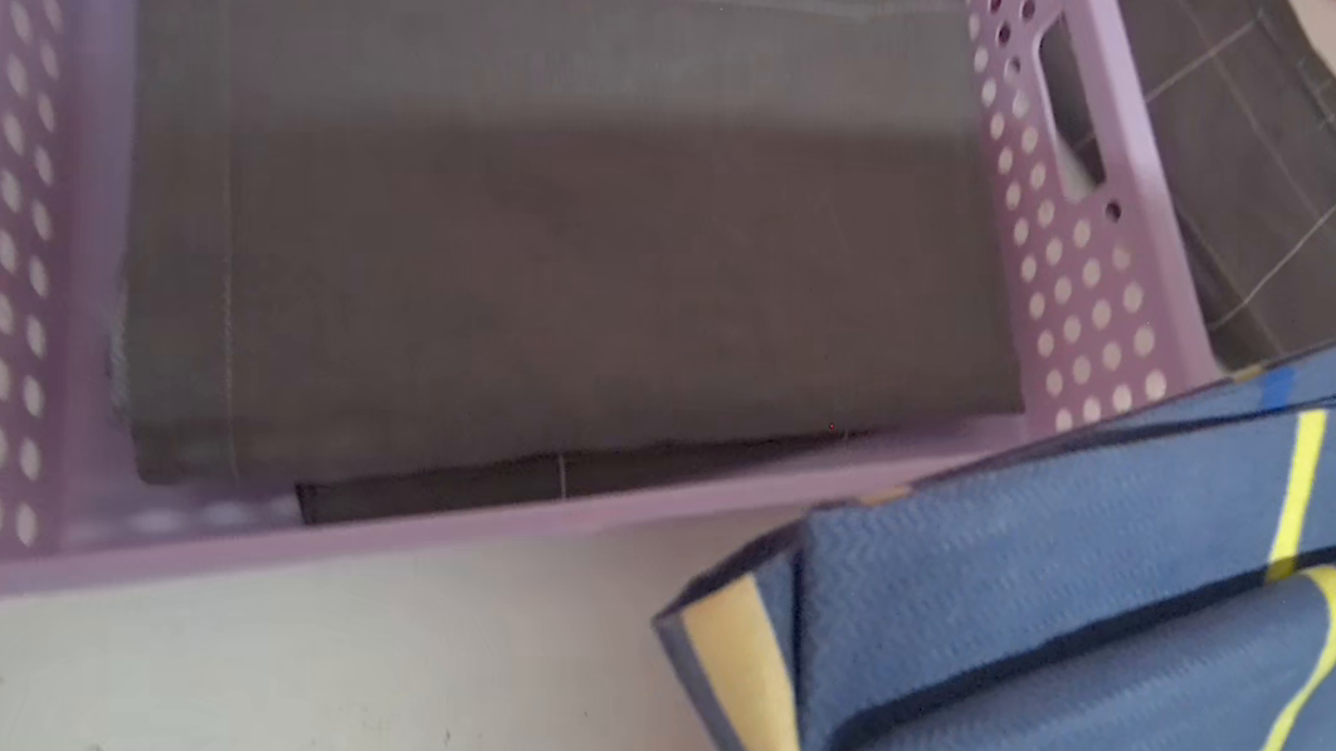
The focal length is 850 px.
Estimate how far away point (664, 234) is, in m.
0.268
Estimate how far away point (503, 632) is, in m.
0.253
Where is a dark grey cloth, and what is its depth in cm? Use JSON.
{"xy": [546, 193], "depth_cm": 25.5}
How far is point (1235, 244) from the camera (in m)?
0.395
